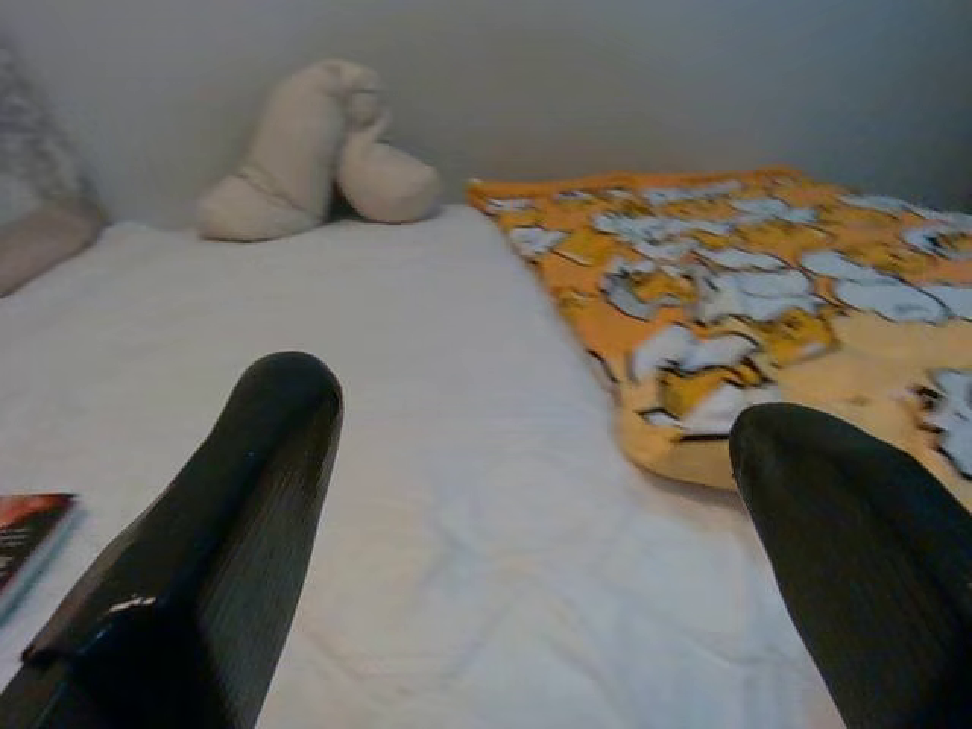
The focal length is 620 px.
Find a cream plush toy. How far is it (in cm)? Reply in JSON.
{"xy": [325, 120], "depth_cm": 109.4}
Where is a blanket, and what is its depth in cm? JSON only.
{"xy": [717, 295], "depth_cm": 71.0}
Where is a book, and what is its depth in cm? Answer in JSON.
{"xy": [35, 520], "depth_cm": 42.8}
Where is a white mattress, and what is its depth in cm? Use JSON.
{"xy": [504, 577], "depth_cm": 37.6}
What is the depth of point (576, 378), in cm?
59.0
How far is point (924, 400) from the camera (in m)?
0.43
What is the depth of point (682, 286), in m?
0.74
